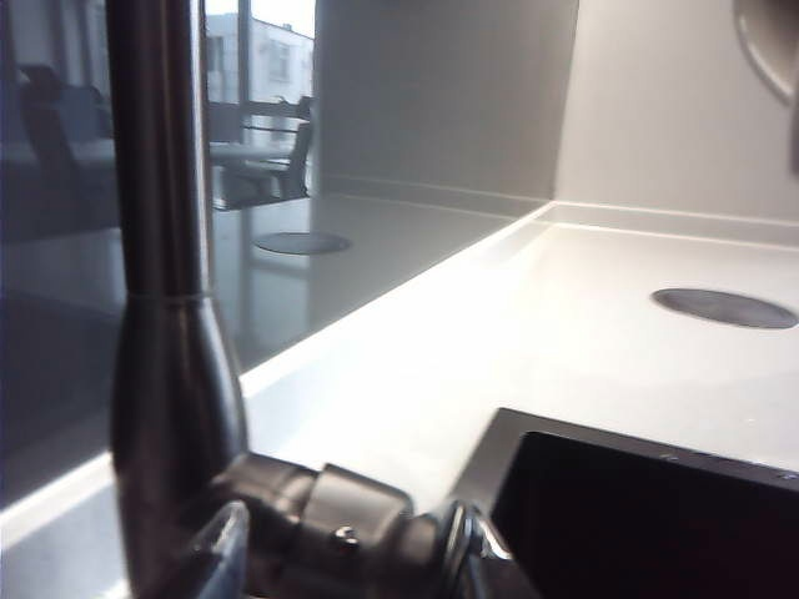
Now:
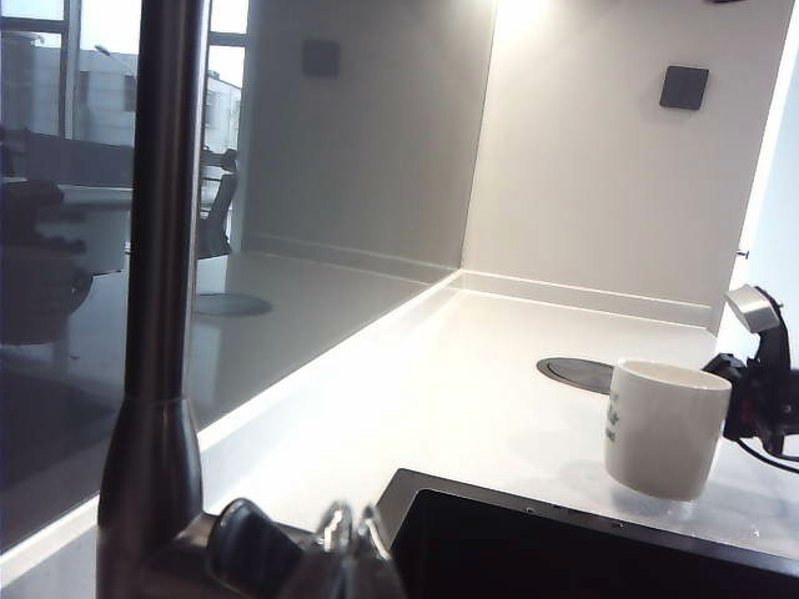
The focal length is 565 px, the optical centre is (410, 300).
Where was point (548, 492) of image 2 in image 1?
[689, 436]
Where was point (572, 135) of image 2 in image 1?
[683, 34]
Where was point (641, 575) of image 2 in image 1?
out of view
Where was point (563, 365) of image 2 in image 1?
[684, 296]
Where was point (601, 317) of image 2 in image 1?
[720, 246]
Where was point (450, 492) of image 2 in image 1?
[566, 435]
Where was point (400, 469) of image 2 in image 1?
[500, 409]
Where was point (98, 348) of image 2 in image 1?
hidden
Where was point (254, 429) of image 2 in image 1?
[330, 364]
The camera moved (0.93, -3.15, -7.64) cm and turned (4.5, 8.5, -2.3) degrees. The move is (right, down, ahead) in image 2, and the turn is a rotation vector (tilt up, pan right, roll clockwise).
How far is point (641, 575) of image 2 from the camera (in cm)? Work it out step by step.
In image 1: out of view, so can't triangulate
Depth ~ 41.9 cm
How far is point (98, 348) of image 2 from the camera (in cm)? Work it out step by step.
In image 1: hidden, so can't triangulate
Depth ~ 31.4 cm
